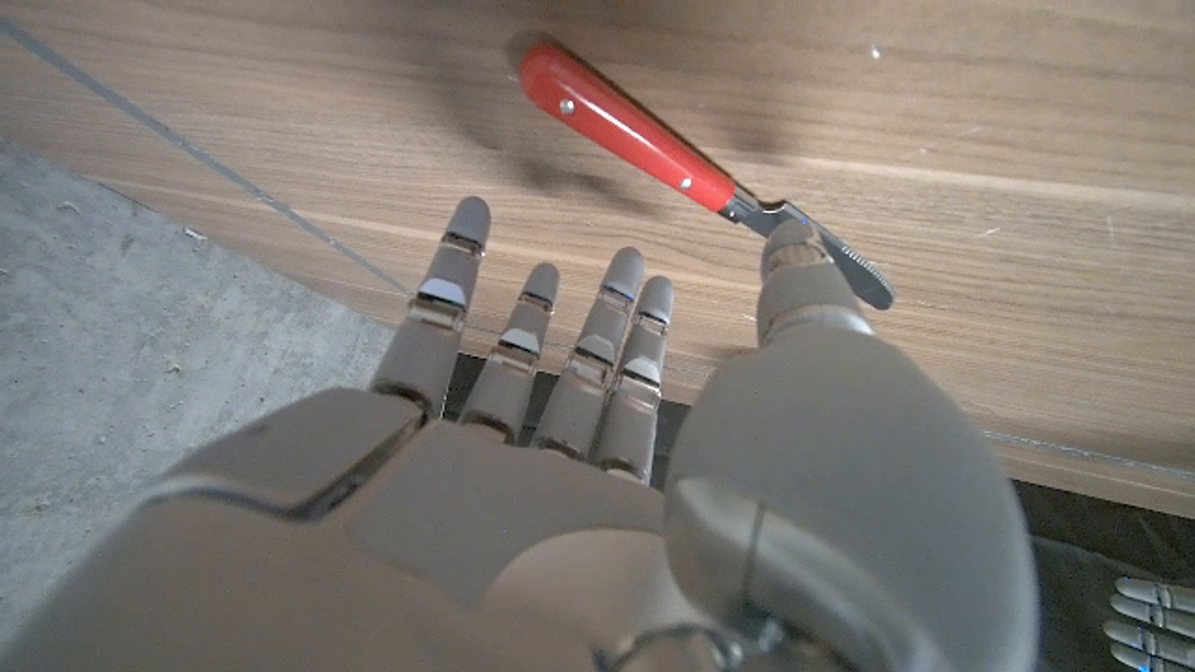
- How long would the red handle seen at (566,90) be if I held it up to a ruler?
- 8.6 cm
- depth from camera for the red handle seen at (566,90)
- 13.1 cm
